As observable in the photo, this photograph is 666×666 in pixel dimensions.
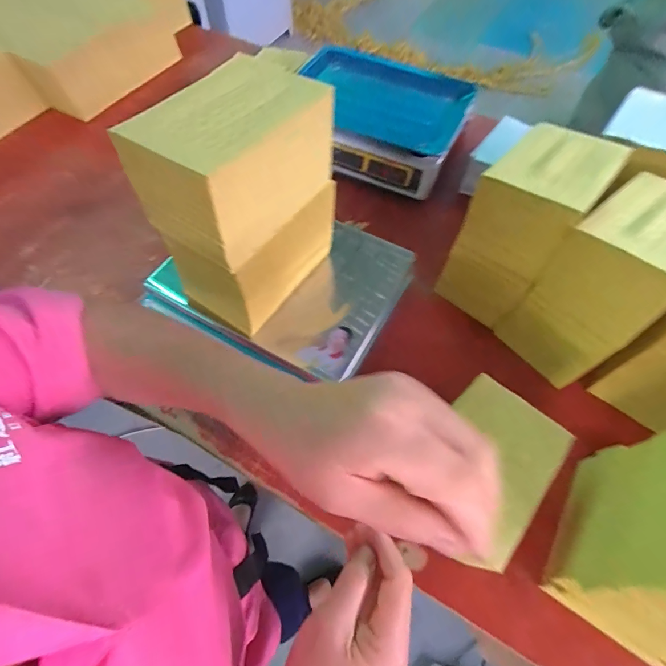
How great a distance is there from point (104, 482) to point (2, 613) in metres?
0.099

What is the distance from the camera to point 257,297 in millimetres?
403

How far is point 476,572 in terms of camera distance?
0.410 metres

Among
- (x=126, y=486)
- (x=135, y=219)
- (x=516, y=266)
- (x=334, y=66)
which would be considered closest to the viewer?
(x=126, y=486)

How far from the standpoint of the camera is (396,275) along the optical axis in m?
0.465

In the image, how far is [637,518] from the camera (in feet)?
1.047

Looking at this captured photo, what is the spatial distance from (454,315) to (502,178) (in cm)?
21.7

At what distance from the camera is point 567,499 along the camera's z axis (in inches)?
17.41

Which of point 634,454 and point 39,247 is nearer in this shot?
point 634,454

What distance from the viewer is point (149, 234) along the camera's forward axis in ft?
2.087

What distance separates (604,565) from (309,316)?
378 millimetres

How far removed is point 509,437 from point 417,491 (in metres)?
0.269

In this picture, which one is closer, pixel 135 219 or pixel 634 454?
pixel 634 454

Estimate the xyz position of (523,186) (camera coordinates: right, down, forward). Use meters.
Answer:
(0.218, -0.168, 0.412)

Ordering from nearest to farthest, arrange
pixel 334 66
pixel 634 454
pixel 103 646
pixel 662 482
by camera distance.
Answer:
pixel 103 646
pixel 662 482
pixel 634 454
pixel 334 66

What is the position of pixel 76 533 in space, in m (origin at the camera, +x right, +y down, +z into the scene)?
(-0.140, 0.110, 0.197)

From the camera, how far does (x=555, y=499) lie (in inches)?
17.92

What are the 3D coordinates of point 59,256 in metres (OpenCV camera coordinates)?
(-0.492, -0.138, 0.649)

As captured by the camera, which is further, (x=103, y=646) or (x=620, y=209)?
(x=620, y=209)

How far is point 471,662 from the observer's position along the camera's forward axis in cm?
100.6

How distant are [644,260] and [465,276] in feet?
0.670

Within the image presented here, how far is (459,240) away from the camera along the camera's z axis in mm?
503

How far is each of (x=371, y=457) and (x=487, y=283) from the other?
0.431 m
